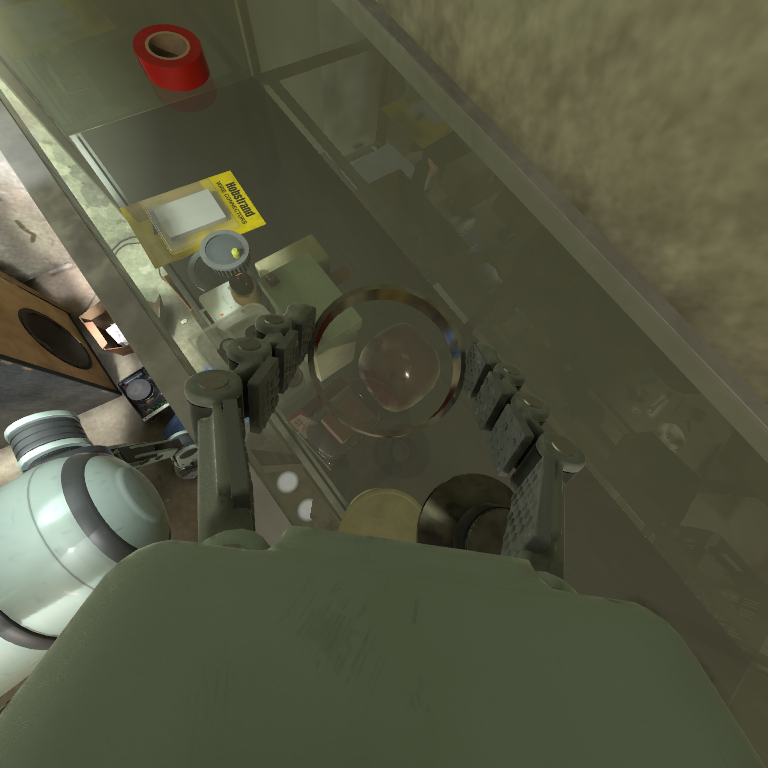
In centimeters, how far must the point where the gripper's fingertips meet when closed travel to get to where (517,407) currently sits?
6.4

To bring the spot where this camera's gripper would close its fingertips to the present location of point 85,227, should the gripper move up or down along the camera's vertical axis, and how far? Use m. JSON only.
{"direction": "up", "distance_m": 0.119}

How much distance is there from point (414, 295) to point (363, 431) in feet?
0.271

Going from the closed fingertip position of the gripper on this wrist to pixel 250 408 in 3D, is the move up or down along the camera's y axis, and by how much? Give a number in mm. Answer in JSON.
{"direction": "down", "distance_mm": 23}

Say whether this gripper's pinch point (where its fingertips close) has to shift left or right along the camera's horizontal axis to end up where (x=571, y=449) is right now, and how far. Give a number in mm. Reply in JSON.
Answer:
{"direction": "right", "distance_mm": 57}

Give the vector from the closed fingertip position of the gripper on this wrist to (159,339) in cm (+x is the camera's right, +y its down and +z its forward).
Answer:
(-18.5, -2.1, 8.7)

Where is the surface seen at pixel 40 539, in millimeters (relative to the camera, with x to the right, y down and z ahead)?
(-455, 206, 387)

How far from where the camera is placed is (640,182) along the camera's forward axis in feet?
1.080

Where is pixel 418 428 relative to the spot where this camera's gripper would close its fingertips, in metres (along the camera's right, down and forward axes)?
(0.014, 0.038, 0.000)

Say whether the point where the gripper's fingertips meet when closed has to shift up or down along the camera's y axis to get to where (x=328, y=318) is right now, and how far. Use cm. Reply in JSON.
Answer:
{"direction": "up", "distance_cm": 2.1}

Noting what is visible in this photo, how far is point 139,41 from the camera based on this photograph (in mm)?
287

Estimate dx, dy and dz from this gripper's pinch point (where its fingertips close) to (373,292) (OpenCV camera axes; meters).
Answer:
(-0.010, -0.037, 0.019)

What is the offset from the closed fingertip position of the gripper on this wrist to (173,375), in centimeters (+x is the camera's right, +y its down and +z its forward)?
(-17.0, 0.8, 8.2)

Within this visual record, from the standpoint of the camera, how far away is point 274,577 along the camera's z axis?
0.037m

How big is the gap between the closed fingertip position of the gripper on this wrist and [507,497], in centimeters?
16.2

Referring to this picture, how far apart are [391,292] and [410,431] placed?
81 mm

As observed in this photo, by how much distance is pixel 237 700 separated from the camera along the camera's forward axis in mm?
28

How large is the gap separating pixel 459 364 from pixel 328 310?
0.256ft

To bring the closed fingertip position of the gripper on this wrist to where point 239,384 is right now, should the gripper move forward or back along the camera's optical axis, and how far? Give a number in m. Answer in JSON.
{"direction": "back", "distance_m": 0.062}

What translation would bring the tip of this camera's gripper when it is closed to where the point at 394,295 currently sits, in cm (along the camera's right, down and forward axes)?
(0.2, -3.7, 2.4)
